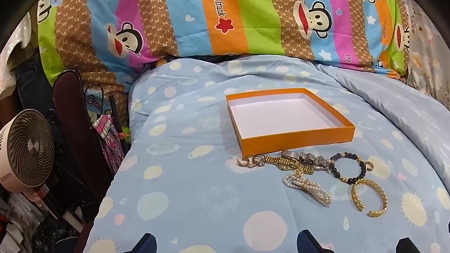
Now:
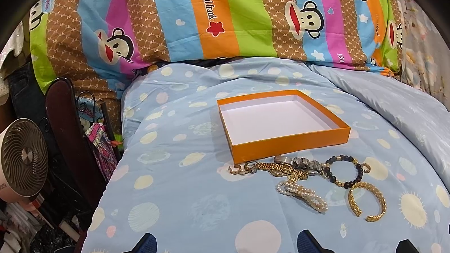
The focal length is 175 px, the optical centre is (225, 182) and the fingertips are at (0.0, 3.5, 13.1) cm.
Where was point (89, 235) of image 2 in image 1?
[95, 224]
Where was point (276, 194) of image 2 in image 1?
[283, 187]
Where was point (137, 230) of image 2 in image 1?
[146, 218]
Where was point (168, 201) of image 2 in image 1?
[177, 191]
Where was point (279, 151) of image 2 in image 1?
[286, 146]
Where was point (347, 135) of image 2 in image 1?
[351, 134]
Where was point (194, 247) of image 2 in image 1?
[202, 235]
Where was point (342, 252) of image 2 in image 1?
[343, 246]
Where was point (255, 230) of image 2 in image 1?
[262, 220]
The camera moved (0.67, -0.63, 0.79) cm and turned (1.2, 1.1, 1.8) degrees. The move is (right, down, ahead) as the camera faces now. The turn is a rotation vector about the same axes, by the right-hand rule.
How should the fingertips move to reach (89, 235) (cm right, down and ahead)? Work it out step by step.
Match in image 1: (95, 224)
Lens distortion: too large to triangulate
Depth by eye: about 20.3 cm
Right of the camera: about -21.2 cm
Down from the camera: about 8.3 cm
From the fingertips = (right, down, depth) - fingertips = (-21.2, 8.3, 20.3) - (0.0, 3.5, 13.1) = (-21.2, 4.8, 7.2) cm
Between the fingers? no
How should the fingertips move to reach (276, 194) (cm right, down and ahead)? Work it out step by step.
Match in image 1: (283, 187)
Lens distortion: small
Corrected for the turn = (283, 187) rotated by (-1.2, -1.1, -1.8) degrees = (280, 189)
Shift in y = 189 - 194 = -5 px, too small to triangulate
Depth by eye: about 20.6 cm
Right of the camera: about 6.2 cm
Down from the camera: about 1.4 cm
From the fingertips = (right, down, depth) - fingertips = (6.2, 1.4, 20.6) - (0.0, 3.5, 13.1) = (6.2, -2.1, 7.5) cm
Between the fingers? no
